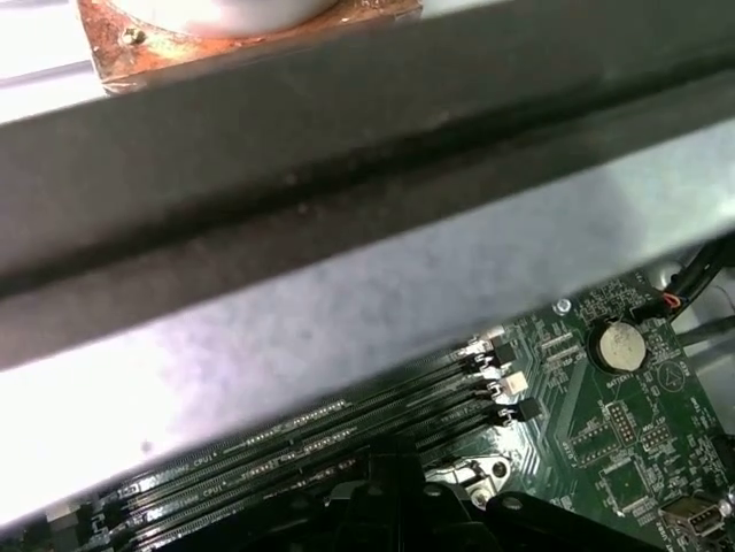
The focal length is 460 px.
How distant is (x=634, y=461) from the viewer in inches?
6.96

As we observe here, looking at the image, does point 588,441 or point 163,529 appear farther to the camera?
point 588,441

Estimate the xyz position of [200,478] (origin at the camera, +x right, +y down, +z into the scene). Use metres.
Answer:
(-0.055, 0.066, 0.151)

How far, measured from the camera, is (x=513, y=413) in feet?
0.546

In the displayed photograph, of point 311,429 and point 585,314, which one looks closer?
point 311,429

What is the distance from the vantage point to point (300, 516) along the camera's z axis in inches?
3.93

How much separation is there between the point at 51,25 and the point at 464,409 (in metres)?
0.249

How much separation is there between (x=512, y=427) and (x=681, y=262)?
0.122m

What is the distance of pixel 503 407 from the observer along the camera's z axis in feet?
0.558

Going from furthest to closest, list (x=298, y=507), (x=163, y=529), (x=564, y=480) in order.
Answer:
(x=564, y=480) > (x=163, y=529) > (x=298, y=507)

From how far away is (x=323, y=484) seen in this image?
0.159 m

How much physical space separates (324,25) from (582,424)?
0.212 m

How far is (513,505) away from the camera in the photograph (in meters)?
0.104

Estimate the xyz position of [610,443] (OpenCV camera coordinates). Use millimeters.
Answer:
(96, 64, 177)

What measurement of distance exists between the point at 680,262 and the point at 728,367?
0.052 meters

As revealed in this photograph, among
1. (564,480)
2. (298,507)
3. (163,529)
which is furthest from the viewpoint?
(564,480)

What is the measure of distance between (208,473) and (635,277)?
7.35 inches

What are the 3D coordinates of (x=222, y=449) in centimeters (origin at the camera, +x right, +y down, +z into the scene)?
(-4.9, 5.8, 15.6)

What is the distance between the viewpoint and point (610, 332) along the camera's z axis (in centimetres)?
18.1

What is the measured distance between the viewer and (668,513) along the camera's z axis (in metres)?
0.171

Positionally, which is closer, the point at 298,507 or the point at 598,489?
the point at 298,507

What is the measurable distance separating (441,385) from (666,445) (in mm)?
96

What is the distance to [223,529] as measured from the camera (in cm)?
9.4
